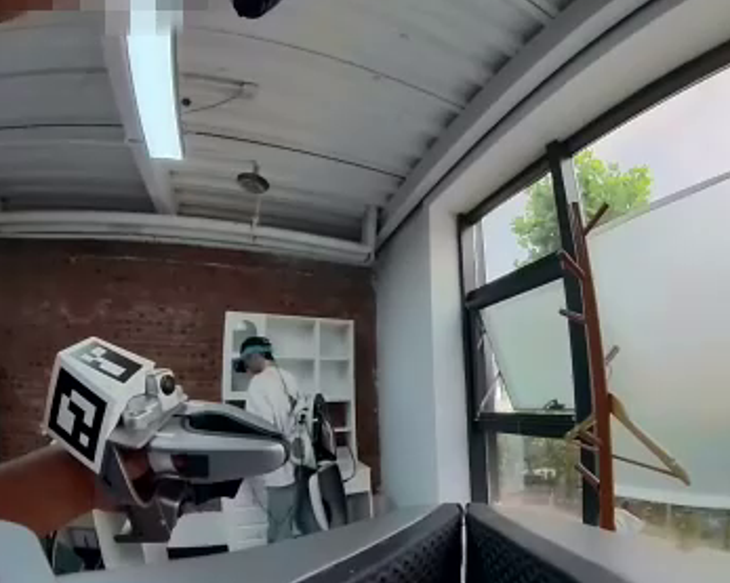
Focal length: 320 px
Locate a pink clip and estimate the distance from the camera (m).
I can't answer that: there isn't a pink clip in the photo.
